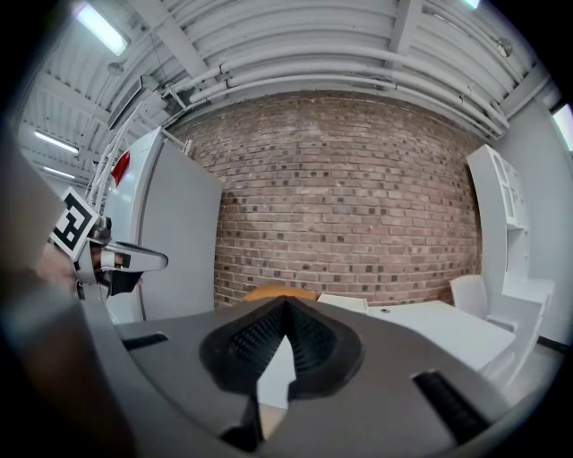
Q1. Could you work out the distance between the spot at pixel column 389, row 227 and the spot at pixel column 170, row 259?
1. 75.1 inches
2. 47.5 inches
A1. 2. 47.5 inches

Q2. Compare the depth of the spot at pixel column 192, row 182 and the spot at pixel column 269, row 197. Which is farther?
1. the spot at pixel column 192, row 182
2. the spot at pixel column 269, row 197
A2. 2. the spot at pixel column 269, row 197

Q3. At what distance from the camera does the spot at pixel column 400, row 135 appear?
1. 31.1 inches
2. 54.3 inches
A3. 1. 31.1 inches

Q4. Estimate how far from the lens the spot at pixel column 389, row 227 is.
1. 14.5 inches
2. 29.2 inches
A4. 2. 29.2 inches

